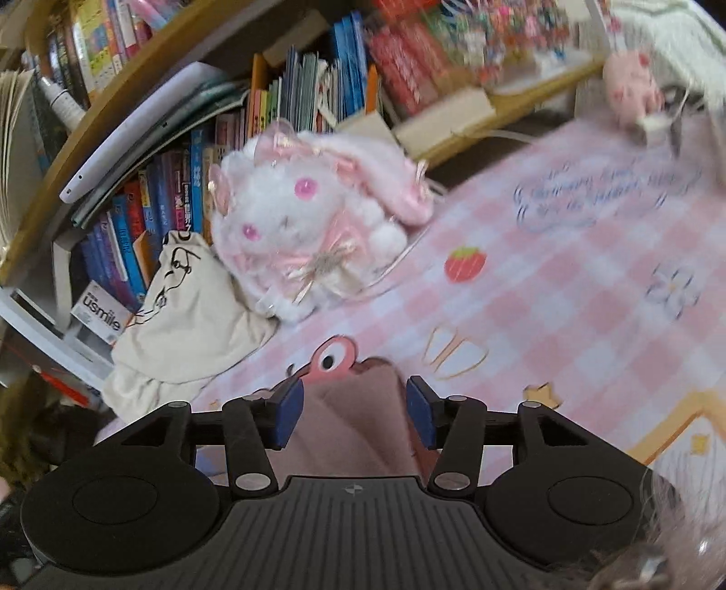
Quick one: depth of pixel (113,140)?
24.3 centimetres
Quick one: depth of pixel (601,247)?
20.1 centimetres
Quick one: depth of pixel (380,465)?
19.0 centimetres
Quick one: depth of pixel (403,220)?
30.7 centimetres
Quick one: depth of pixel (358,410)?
23.2 centimetres
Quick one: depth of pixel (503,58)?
30.3 centimetres
